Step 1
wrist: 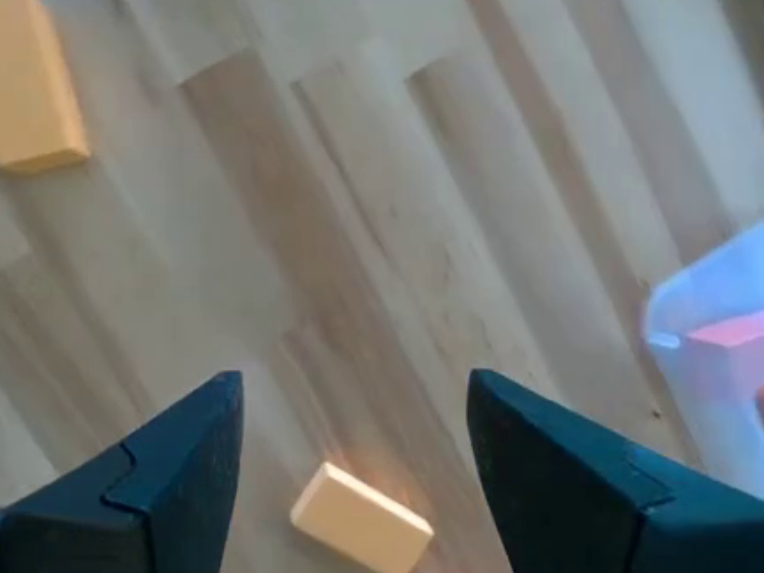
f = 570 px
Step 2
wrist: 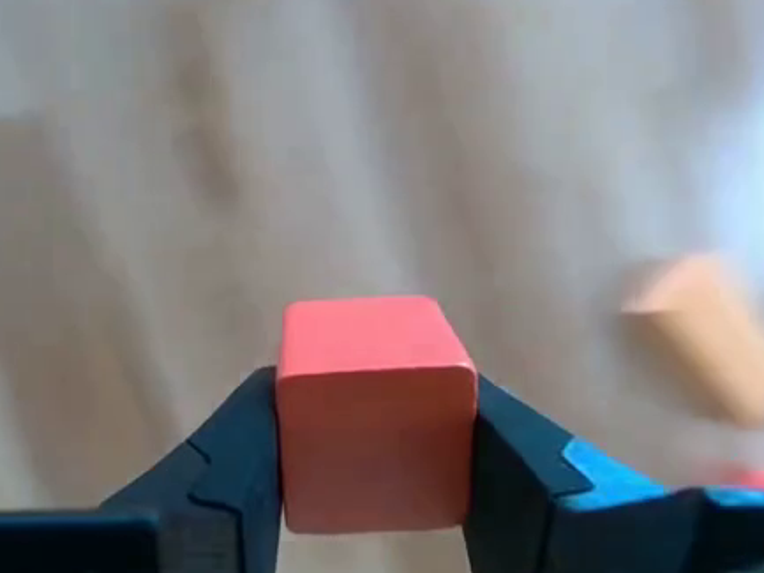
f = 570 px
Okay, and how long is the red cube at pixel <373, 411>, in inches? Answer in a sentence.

I'd guess 1.6 inches.

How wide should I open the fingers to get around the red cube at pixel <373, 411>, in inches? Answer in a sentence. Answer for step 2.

I'd estimate 1.1 inches.

